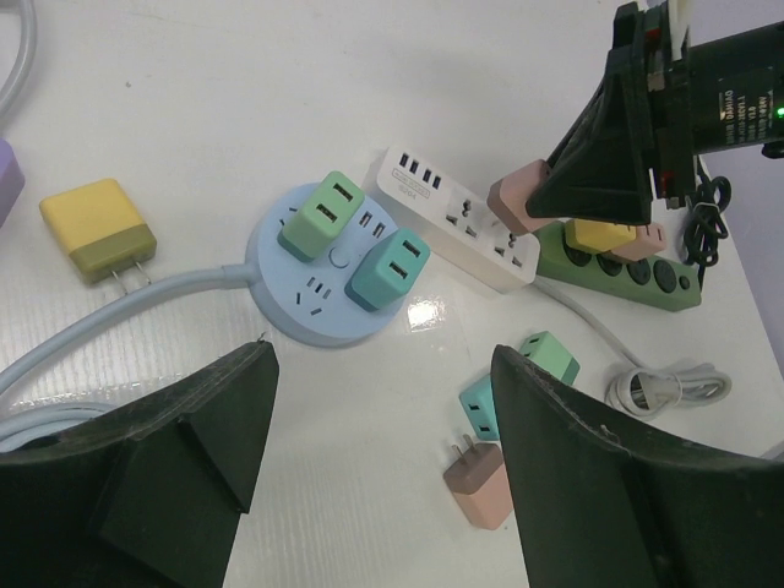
Input: the long white power strip at pixel (420,196) how wide
Use cm. Answer in a sentence.
Output: The width of the long white power strip at pixel (420,196) is 5.7 cm.
Input: Which is closest to the camera between the teal plug at pixel (387,272) and the yellow plug at pixel (586,235)? Answer in a sentence.
Output: In the depth comparison of the teal plug at pixel (387,272) and the yellow plug at pixel (586,235), the closer one is the teal plug.
Input: The long white power strip at pixel (420,196) — how long is it, in cm? Answer in a sentence.
Output: At its longest, the long white power strip at pixel (420,196) measures roughly 16.0 cm.
